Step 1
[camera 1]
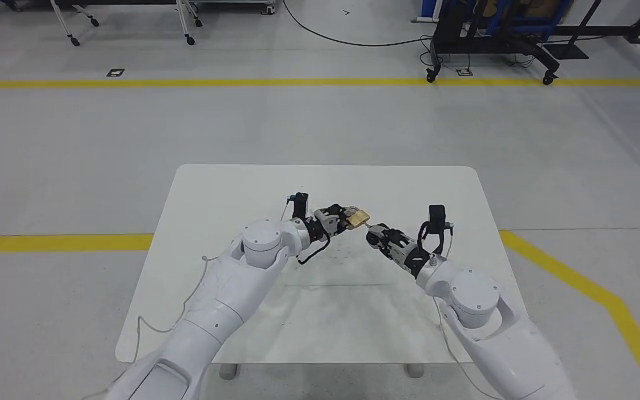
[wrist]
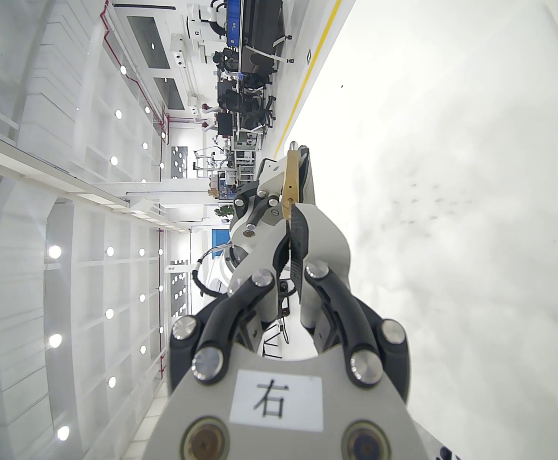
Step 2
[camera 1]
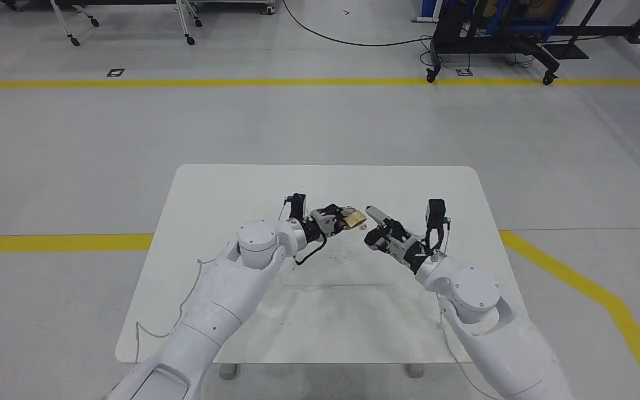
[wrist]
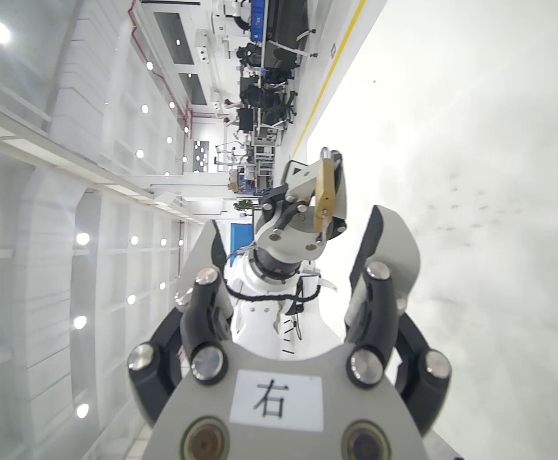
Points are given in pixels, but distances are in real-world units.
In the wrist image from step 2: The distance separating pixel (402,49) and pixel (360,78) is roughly 11.9 centimeters.
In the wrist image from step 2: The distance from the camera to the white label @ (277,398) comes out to 6.7 centimeters.
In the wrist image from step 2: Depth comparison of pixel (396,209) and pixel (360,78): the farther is pixel (360,78).
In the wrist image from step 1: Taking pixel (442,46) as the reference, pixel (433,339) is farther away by 6.4 centimeters.
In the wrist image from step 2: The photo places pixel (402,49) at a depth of 26.8 centimeters.
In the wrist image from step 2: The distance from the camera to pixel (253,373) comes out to 7.4 centimeters.
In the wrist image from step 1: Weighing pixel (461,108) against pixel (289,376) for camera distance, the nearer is pixel (289,376).
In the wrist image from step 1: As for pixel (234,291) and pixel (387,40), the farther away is pixel (387,40).
